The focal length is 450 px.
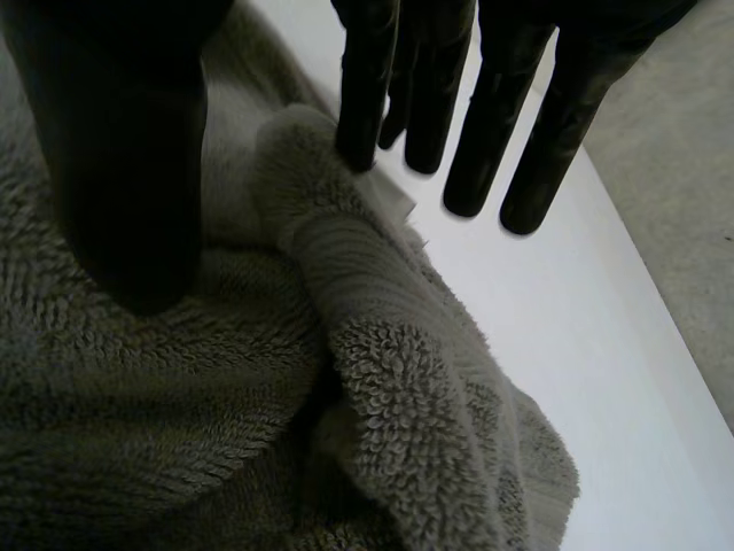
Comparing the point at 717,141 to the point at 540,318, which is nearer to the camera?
the point at 540,318

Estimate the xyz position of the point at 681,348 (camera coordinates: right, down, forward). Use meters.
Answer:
(0.398, 0.096, 0.559)

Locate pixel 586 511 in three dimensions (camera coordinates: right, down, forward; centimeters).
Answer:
(13.3, 14.2, 26.5)

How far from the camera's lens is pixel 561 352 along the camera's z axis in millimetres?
348

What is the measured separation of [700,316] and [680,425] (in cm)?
21.3

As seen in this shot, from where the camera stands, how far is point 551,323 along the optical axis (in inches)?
14.37

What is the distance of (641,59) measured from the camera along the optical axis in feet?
2.403

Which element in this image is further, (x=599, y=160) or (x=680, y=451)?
(x=599, y=160)

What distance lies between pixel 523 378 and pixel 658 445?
0.588 ft

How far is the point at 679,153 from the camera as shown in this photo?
646 millimetres

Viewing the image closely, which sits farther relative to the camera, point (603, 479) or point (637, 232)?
point (637, 232)

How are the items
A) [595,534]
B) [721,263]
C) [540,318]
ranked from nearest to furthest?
[595,534] → [540,318] → [721,263]

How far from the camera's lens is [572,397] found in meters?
0.324

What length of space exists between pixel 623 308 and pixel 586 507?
295 mm

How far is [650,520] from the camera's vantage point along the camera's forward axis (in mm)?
307

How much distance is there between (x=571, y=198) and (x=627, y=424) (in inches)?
13.27

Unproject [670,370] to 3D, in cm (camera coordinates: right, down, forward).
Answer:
(33.8, 10.8, 49.3)

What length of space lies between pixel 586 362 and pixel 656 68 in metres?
0.593

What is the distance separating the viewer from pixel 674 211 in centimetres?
63.1

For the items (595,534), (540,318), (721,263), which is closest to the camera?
(595,534)

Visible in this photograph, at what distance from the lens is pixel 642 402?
0.401 metres

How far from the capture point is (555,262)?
44.4 centimetres

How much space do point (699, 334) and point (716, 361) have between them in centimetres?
3.7
